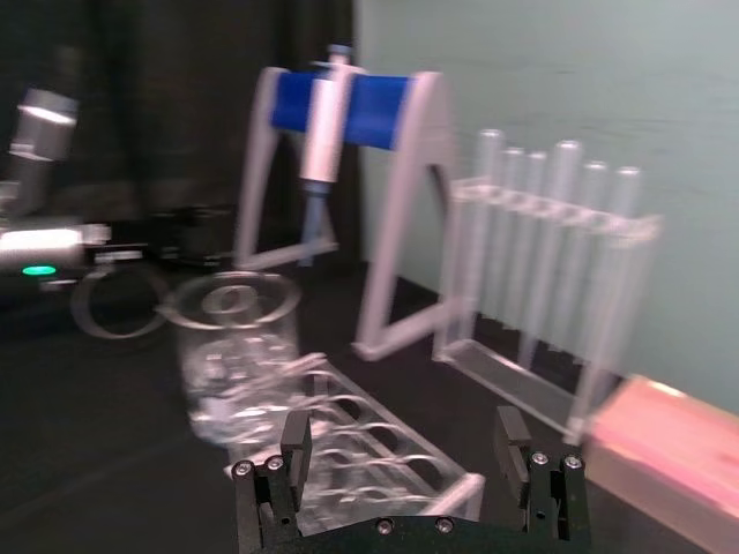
farther from lens, the spot at pixel (620, 245) or the spot at pixel (291, 91) = the spot at pixel (291, 91)
depth reading for the spot at pixel (411, 237) = 104.8 cm
the spot at pixel (163, 499) z distance from camera = 32.1 cm
